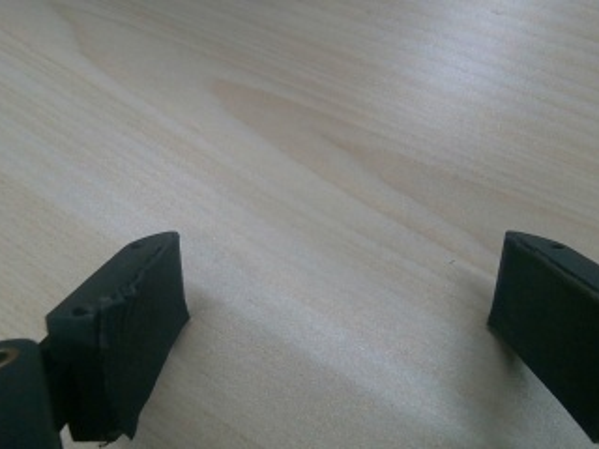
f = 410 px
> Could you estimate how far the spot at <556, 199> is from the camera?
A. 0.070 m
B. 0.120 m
B. 0.120 m
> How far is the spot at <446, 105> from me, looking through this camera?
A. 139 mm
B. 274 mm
A. 139 mm
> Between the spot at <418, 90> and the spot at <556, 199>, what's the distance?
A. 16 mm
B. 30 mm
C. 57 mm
C. 57 mm
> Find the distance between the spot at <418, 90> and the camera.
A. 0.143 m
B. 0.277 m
A. 0.143 m
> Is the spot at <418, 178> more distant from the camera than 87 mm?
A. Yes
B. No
A. Yes
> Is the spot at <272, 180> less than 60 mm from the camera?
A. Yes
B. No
B. No
